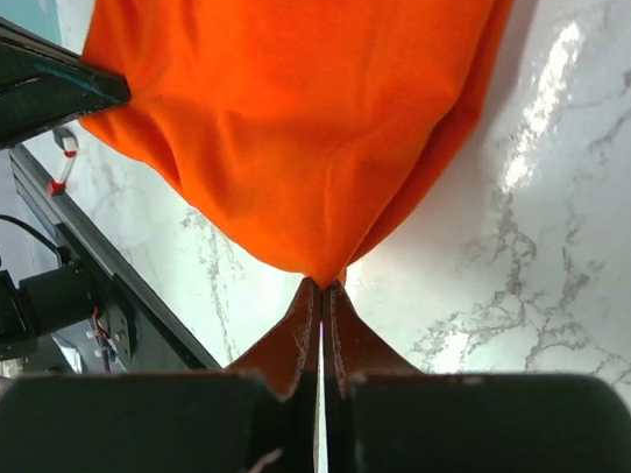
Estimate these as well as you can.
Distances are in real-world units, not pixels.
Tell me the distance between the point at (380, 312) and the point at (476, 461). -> Estimated: 16.5 centimetres.
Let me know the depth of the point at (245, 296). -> It's about 27.7 centimetres away.
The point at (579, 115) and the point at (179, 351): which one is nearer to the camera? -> The point at (579, 115) is in front.
